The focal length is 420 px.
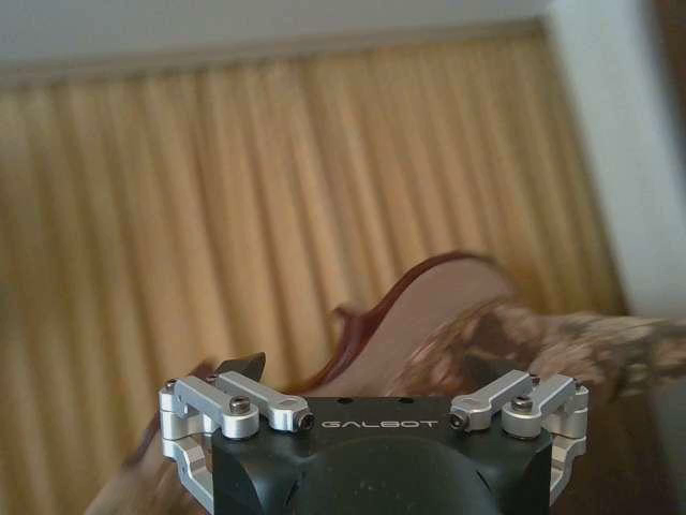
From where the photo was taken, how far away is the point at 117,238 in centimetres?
204.3

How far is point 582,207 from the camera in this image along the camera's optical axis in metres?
2.71

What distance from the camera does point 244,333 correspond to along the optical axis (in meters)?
2.15

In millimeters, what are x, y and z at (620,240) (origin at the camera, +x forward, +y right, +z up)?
(2167, 1421, 114)

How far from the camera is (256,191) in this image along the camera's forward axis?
2228mm

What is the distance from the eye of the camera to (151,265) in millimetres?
2073

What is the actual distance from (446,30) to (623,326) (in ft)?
6.38

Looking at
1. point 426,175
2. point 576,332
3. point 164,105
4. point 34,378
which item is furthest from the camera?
point 426,175

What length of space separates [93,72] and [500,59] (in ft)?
7.68

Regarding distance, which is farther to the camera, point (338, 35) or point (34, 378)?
point (338, 35)

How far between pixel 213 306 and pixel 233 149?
82.3cm

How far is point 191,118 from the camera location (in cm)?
218.1

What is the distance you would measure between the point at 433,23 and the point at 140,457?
2390mm

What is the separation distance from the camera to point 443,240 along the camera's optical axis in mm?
2465

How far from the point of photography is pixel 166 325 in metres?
2.07

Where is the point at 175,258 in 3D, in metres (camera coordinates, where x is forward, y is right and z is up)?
(2.105, -0.846, 0.024)

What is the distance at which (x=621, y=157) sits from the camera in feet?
6.78

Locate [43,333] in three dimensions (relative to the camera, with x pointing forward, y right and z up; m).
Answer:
(1.929, -1.387, -0.323)

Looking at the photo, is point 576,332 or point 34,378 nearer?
point 576,332

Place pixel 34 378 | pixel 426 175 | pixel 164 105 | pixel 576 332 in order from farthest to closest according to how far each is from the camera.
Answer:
pixel 426 175, pixel 164 105, pixel 34 378, pixel 576 332

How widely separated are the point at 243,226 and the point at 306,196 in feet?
1.20

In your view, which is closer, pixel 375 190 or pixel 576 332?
pixel 576 332

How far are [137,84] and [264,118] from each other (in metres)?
0.65
